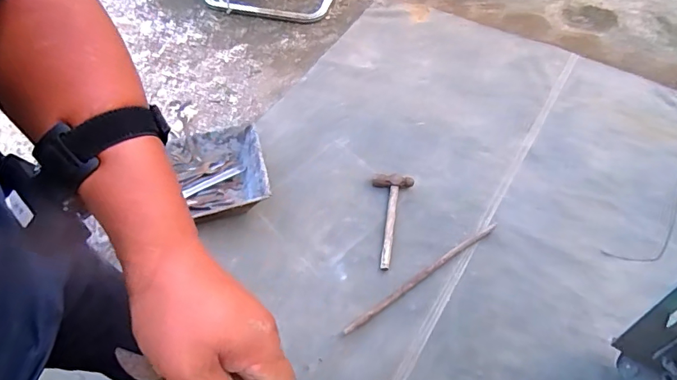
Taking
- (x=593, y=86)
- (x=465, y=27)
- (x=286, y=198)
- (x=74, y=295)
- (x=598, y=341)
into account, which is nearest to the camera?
(x=74, y=295)

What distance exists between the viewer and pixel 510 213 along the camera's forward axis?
51.20 inches

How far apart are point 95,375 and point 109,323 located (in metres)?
0.690

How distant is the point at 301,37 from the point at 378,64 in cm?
35.7

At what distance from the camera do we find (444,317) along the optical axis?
1149mm

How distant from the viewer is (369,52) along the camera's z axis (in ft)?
5.565

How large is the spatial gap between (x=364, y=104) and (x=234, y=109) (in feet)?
1.535

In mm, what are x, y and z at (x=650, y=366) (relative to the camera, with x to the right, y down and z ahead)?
(708, 400, 1009)

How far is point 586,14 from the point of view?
1714 mm

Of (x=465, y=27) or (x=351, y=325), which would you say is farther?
(x=465, y=27)

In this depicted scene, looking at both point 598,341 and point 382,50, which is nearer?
point 598,341

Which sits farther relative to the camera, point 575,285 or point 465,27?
point 465,27

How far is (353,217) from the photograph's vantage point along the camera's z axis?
1.325 m

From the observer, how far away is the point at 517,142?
4.715 feet

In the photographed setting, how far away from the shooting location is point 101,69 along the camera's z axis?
279 mm

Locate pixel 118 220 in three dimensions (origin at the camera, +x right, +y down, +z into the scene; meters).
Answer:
(-0.131, 0.018, 0.265)

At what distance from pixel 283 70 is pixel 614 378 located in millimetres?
1400

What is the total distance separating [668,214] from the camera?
128.3 cm

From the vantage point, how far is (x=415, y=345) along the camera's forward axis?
1.121 metres

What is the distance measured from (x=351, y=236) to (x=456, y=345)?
0.404 metres

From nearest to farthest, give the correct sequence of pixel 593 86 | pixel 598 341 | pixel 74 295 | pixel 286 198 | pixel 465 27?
1. pixel 74 295
2. pixel 598 341
3. pixel 286 198
4. pixel 593 86
5. pixel 465 27

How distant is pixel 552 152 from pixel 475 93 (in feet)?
1.097

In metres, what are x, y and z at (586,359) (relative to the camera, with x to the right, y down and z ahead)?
(0.599, 0.411, 1.076)
